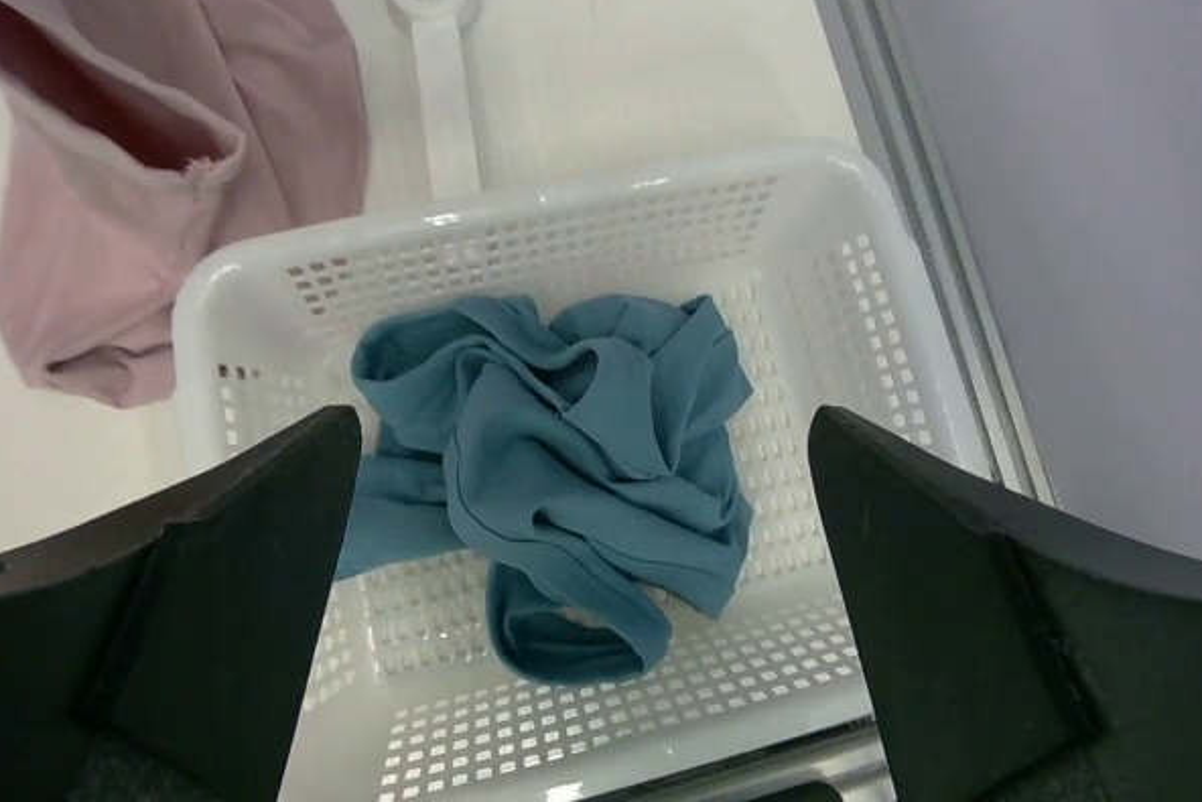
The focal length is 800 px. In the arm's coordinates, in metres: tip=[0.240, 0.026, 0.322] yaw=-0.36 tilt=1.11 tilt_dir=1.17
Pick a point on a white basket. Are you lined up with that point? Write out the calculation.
White basket: pixel (788, 232)
Going straight down, the gripper lands at: (549, 480)
Gap right in the image ≈ 0.134 m
Gap up in the image ≈ 0.137 m
Image right, in the arm's axes = (cos(yaw), sin(yaw)) = (cos(-0.36), sin(-0.36)) = (0.936, -0.352)
Image up, in the arm's axes = (-sin(yaw), cos(yaw)) = (0.352, 0.936)
Move = gap right × image right + gap up × image up = 0.134 × (0.936, -0.352) + 0.137 × (0.352, 0.936) = (0.174, 0.081) m
Goal = tip + move = (0.240, 0.026) + (0.174, 0.081) = (0.414, 0.107) m
Length of the move = √(0.174² + 0.081²) = 0.192 m
Lined up (within 0.02 m)? 0.192 ≥ 0.02, so no
